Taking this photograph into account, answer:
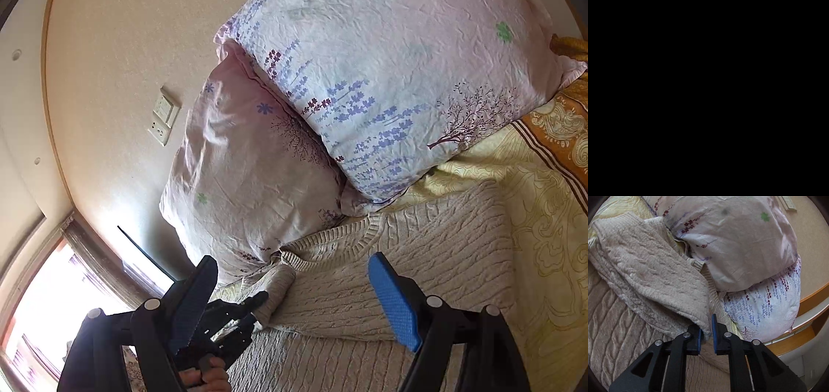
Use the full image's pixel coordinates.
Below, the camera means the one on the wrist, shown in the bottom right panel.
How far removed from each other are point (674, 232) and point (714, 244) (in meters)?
0.096

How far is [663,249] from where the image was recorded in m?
0.113

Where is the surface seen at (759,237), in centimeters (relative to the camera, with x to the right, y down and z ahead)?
(10.8, -11.9, 14.6)

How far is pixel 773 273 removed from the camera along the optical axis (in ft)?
0.747

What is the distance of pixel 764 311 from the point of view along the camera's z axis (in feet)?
0.990

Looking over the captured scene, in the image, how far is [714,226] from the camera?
13.9 cm

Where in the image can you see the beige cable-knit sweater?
(651, 274)

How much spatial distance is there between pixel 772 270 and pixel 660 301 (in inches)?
11.09

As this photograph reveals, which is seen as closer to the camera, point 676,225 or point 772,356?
point 772,356

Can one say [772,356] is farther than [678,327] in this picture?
No

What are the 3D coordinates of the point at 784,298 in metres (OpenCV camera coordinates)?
(0.304, 0.015, 0.275)

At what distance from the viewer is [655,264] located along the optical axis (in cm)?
9.4

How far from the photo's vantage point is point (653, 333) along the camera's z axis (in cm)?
8.3

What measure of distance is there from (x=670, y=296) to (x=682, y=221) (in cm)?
15.8

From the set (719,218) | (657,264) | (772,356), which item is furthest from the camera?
(719,218)

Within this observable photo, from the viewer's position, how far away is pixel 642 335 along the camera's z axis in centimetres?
7.1

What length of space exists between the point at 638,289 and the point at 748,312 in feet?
1.117

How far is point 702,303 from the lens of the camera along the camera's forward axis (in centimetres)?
11.6

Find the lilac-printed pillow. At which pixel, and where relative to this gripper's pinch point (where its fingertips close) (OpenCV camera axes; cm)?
(765,310), offset (22.1, 2.7, 16.9)
